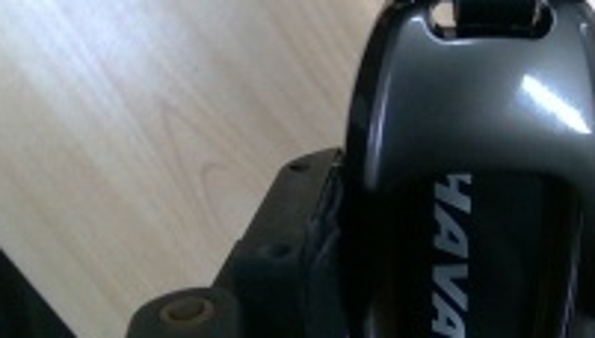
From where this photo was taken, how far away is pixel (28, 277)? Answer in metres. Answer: About 0.303 m
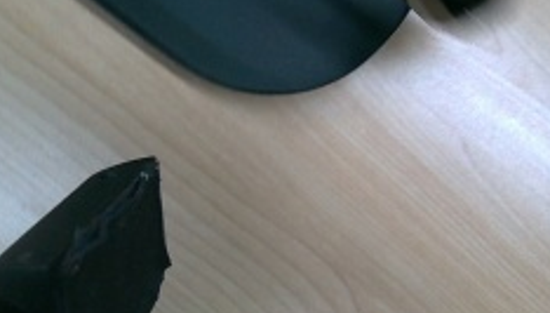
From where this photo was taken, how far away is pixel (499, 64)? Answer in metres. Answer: About 0.263 m
